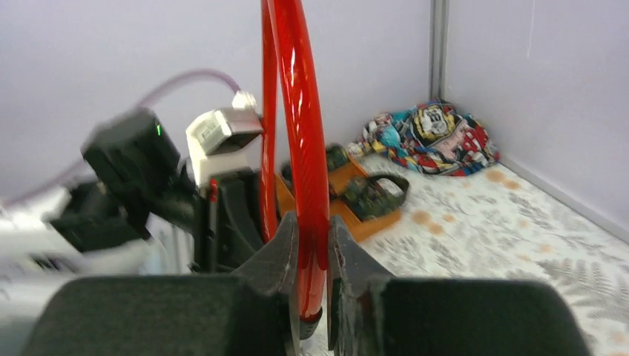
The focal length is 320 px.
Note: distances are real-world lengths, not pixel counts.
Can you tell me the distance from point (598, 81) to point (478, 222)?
0.298 metres

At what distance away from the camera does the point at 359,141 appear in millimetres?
833

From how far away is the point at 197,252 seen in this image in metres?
0.286

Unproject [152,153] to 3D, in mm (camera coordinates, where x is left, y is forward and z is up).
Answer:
(146, 283, 25)

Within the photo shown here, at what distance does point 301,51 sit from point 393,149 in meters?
0.693

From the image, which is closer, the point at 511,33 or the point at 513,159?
the point at 511,33

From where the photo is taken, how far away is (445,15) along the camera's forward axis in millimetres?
728

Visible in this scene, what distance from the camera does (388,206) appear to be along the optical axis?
615 mm

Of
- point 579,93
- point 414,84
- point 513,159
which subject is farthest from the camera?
point 414,84

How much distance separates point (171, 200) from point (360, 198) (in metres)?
0.388

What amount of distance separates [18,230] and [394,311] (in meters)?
0.417

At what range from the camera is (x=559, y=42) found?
0.531 meters

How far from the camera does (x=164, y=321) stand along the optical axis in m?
0.032

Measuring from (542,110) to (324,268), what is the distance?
668 millimetres

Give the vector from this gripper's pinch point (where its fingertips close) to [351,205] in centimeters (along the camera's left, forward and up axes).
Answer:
(-6.8, 47.9, -2.9)

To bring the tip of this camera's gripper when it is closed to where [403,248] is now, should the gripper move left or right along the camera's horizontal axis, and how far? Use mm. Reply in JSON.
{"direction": "right", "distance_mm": 166}

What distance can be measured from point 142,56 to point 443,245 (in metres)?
0.646

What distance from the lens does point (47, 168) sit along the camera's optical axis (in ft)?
1.976

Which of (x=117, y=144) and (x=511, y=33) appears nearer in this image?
(x=117, y=144)

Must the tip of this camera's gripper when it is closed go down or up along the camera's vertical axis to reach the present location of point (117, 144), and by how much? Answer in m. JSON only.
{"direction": "up", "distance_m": 0.050}

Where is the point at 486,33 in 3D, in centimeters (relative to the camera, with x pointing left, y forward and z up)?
(-34.7, 65.4, 30.6)

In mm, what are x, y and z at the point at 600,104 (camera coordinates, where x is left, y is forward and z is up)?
(-458, 513, 124)

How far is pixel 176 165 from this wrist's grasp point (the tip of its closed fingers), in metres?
0.209

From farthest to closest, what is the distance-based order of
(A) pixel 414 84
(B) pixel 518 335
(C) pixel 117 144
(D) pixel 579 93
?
(A) pixel 414 84
(D) pixel 579 93
(C) pixel 117 144
(B) pixel 518 335

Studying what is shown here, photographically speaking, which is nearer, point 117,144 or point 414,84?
point 117,144

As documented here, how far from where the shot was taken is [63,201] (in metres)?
0.323

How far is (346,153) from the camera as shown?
76.9cm
